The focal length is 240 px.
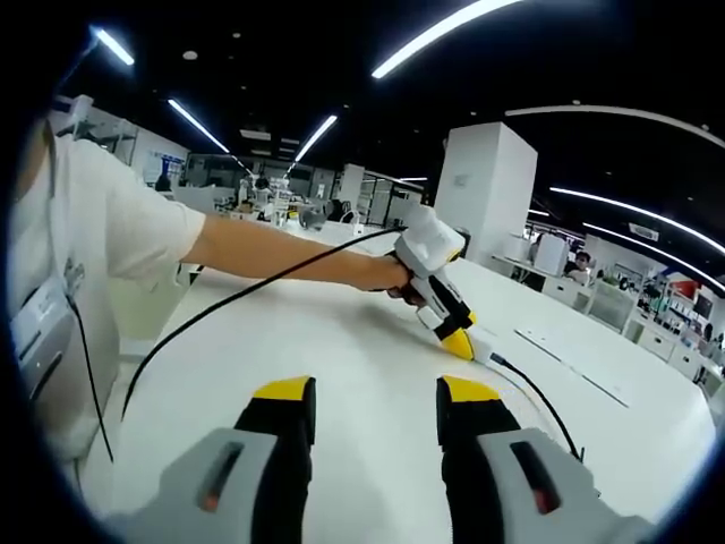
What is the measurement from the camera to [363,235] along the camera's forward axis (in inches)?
48.89

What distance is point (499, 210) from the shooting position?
108.29 inches

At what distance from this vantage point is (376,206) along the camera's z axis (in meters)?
6.113

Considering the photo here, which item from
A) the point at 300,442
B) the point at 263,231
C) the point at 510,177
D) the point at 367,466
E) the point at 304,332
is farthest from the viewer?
the point at 510,177

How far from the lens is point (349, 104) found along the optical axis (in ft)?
10.768

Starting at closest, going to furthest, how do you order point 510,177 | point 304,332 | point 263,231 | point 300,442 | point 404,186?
point 300,442, point 304,332, point 263,231, point 510,177, point 404,186

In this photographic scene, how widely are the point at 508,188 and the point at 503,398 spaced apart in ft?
10.679

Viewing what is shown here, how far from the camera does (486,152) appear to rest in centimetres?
263.1

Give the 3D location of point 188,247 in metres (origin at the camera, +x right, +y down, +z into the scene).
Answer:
(-0.278, -0.043, 0.275)

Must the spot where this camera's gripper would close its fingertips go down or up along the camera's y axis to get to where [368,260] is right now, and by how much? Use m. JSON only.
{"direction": "up", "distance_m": 0.078}

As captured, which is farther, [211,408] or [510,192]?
[510,192]

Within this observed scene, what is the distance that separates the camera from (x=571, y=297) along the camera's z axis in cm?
163.4

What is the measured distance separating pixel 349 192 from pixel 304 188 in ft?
4.024

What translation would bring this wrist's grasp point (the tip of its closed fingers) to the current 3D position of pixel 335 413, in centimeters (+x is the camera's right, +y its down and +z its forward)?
(-4.4, 5.7, 4.5)

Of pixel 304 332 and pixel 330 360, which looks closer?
pixel 330 360

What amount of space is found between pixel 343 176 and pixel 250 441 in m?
6.331

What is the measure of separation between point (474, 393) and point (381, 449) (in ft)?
0.345

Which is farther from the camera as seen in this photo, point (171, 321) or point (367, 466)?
point (171, 321)

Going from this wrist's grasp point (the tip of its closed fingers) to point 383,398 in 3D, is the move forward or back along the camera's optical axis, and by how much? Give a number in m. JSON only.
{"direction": "forward", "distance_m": 0.073}

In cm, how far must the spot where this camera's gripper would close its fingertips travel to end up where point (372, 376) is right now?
11.3

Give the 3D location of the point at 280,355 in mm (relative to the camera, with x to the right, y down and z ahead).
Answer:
(-99, 83, 227)

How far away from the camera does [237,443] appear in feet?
0.175

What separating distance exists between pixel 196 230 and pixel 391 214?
5940 mm

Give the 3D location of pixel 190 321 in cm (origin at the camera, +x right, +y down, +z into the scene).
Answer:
(-22.6, 5.5, 22.5)

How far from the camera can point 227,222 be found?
0.308 m

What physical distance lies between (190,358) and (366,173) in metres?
6.524

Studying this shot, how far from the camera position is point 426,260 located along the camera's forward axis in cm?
28.8
